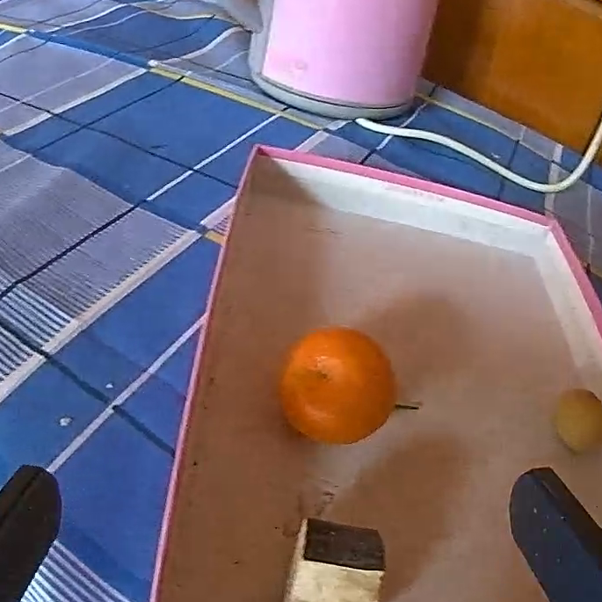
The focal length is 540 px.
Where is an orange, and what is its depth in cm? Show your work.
Location: (337, 386)
Opposite edges: (278, 386), (397, 386)
Size in the image = 397 − 278 = 119 px
Real size ≈ 4.1 cm
Distance from the camera = focal length × real size / size in the image = 540 × 4.1 / 119 = 18.6 cm
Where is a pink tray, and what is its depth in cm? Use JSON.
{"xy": [464, 313], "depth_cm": 26.2}
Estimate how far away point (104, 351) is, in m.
0.207
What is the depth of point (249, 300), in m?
0.241
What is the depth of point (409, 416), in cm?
21.0
